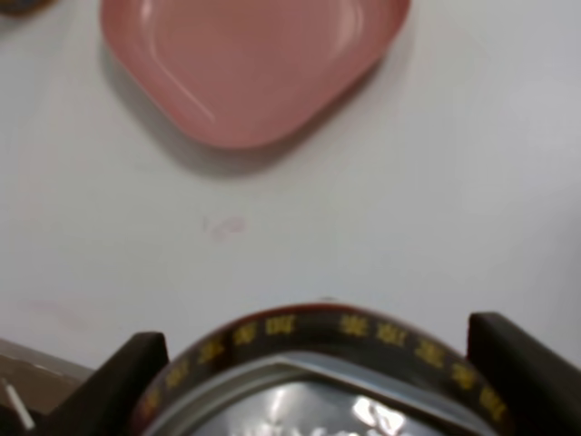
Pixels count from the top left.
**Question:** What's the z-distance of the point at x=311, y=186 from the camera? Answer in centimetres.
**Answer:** Approximately 29.7 centimetres.

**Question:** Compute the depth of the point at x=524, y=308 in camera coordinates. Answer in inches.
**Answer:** Around 10.4 inches.

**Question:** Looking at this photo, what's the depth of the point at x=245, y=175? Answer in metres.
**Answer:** Close to 0.304 metres.

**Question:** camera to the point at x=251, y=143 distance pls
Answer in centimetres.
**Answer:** 30.7 centimetres or so.

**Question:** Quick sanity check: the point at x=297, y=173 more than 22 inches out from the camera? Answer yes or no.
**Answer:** No.

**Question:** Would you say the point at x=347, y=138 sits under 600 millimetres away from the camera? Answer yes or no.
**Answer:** Yes.

